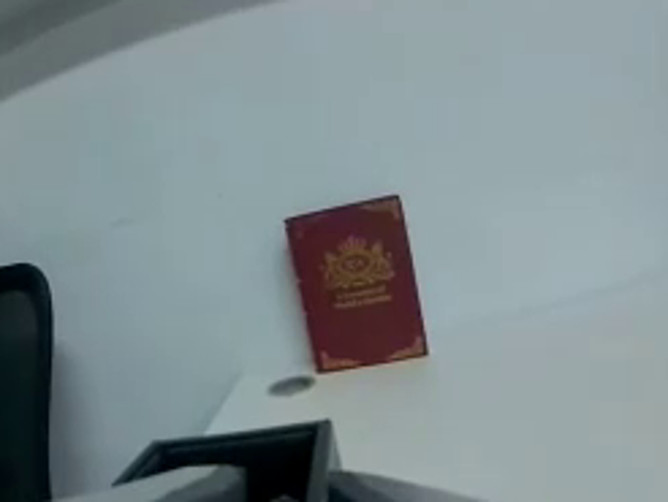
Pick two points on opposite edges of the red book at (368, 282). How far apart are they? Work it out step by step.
Actual size ≈ 15.5 cm
Opposite edges: (299, 295), (414, 275)
Size in pixels = sqrt((414 - 299)^2 + (295 - 275)^2) = 117 px
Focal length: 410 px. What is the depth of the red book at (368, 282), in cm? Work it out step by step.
Depth = focal length * actual size / size in pixels = 410 * 15.5 / 117 = 54.3 cm
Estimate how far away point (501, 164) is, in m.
0.567
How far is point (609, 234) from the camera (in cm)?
55.7
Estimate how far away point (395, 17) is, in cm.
56.4
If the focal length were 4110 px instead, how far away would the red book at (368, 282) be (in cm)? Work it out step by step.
Depth = focal length * actual size / size in pixels = 4110 * 15.5 / 117 = 544.5 cm
